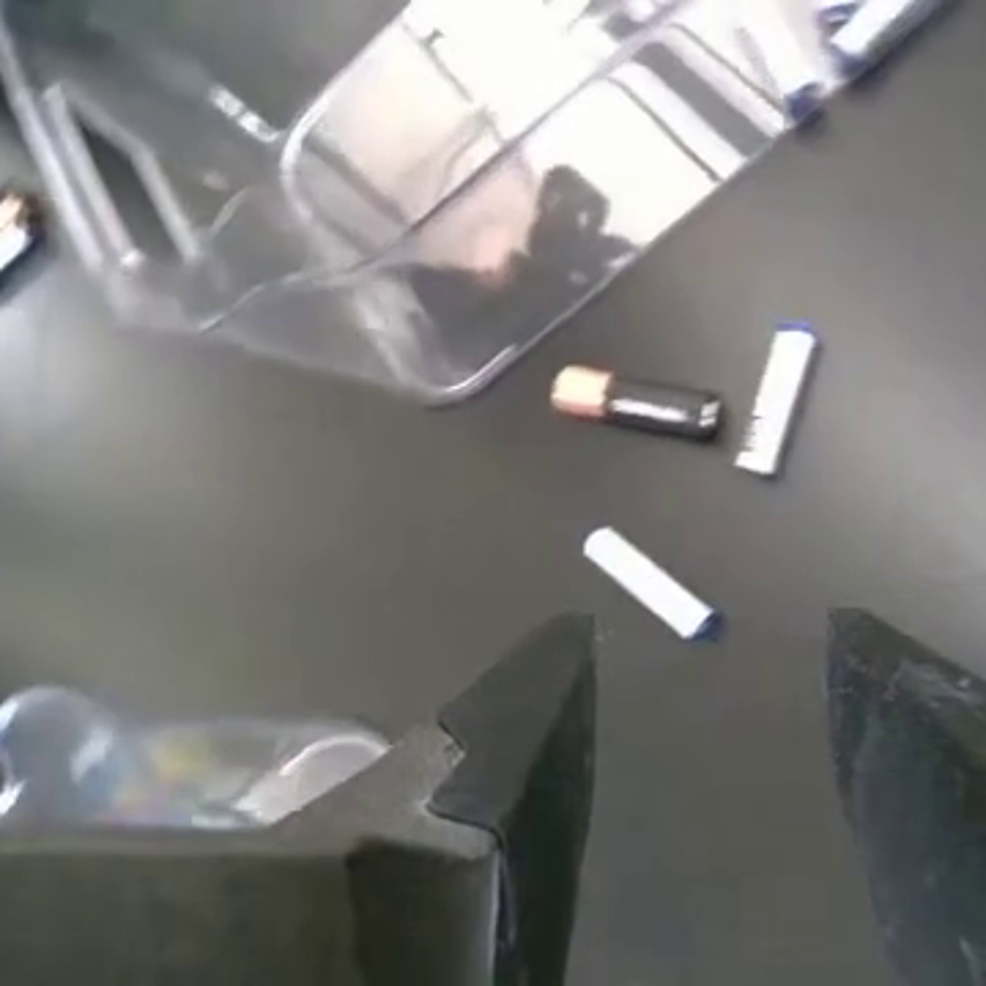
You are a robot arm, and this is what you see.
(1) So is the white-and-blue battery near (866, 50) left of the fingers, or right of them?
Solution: Should be right.
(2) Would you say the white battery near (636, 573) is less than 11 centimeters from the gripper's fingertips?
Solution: No.
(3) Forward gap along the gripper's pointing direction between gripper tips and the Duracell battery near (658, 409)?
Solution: 15.7 centimeters from the fingertips.
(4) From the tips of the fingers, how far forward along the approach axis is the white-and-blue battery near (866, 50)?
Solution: About 19.4 centimeters along the axis.
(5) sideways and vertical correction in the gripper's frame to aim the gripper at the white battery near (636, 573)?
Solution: Aligning the claw with the white battery near (636, 573) in gripper coordinates takes 0.5 centimeters to the left and 5.4 centimeters down.
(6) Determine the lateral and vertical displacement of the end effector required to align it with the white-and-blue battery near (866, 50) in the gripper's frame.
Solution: The gripper should go 6.3 centimeters to the right and 8.8 centimeters up.
